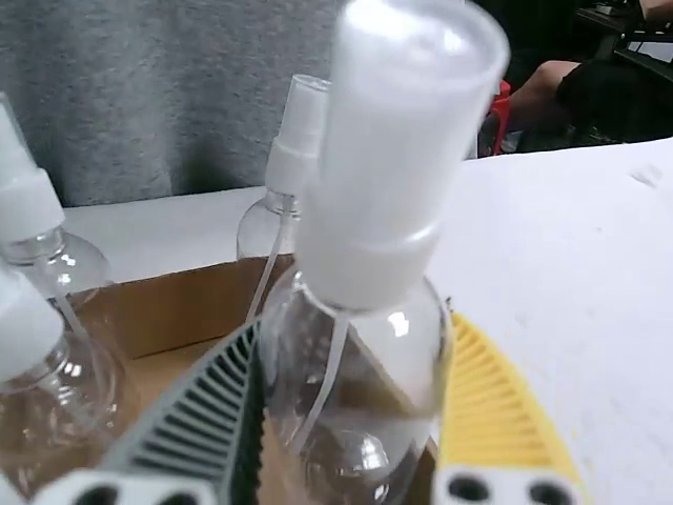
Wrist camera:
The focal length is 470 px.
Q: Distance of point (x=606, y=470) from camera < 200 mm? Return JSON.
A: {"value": false}
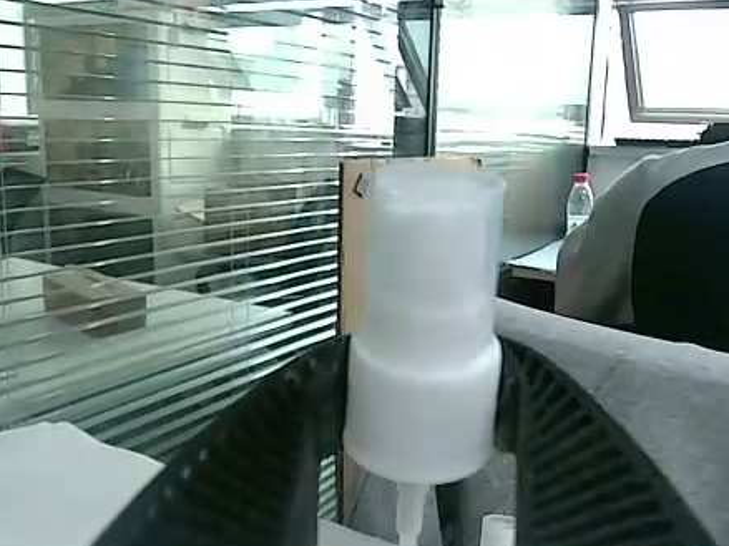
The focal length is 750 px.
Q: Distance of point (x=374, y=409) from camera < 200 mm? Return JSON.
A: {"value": true}
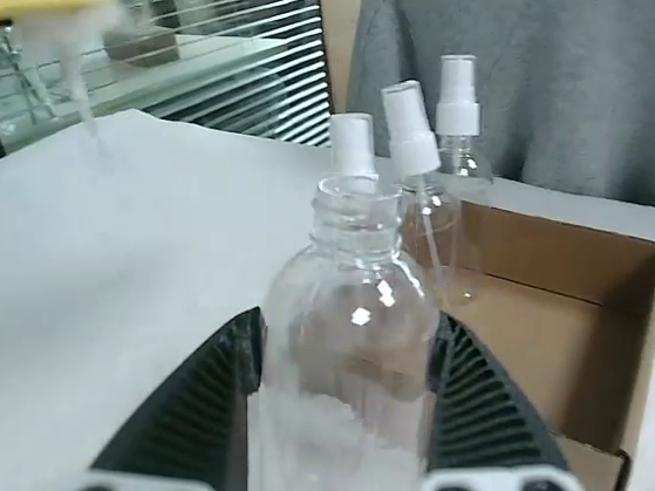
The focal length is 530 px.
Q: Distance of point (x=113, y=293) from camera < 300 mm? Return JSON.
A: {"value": false}
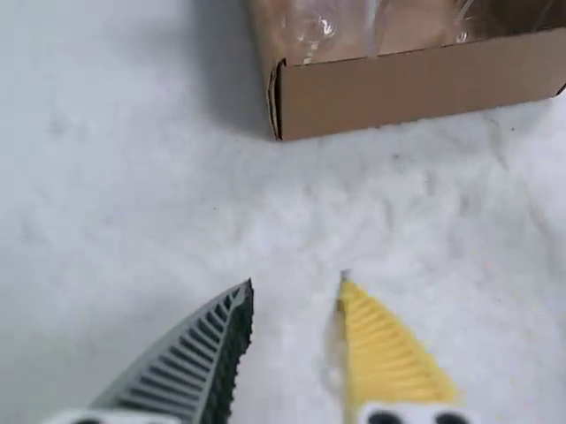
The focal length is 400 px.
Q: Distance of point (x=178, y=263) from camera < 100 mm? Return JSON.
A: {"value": false}
